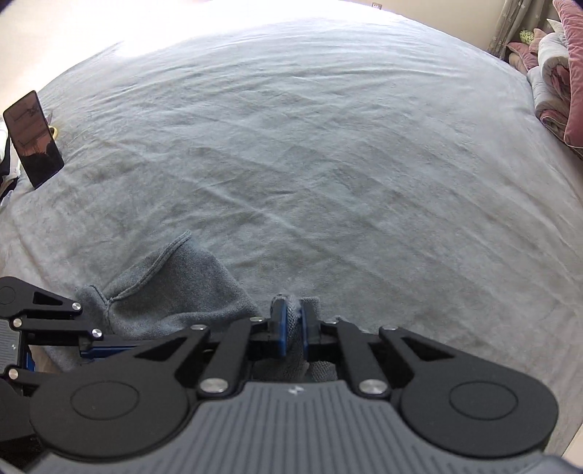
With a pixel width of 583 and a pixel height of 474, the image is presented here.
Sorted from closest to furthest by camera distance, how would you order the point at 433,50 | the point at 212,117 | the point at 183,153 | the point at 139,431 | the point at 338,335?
the point at 139,431, the point at 338,335, the point at 183,153, the point at 212,117, the point at 433,50

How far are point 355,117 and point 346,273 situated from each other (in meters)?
0.256

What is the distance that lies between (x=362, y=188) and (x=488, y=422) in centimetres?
28.6

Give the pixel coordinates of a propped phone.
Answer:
[32,138]

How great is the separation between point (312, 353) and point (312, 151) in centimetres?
28.3

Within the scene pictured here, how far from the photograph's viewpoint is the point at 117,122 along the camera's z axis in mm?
365

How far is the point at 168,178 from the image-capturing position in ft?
0.988

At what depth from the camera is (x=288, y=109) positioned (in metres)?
0.376

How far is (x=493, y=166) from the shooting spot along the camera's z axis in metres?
0.344

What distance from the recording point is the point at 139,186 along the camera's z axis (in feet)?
0.965

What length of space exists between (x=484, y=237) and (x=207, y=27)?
93.4 centimetres

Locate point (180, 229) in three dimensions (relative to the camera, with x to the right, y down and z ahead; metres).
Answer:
(-0.118, -0.013, 0.266)

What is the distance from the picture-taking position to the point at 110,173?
1.003 feet

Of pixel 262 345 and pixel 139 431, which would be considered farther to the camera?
pixel 262 345

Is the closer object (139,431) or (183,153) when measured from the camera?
(139,431)

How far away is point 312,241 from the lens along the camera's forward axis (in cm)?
26.3

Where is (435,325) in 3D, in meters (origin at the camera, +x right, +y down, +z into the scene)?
(0.133, 0.078, 0.222)

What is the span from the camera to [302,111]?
0.374m
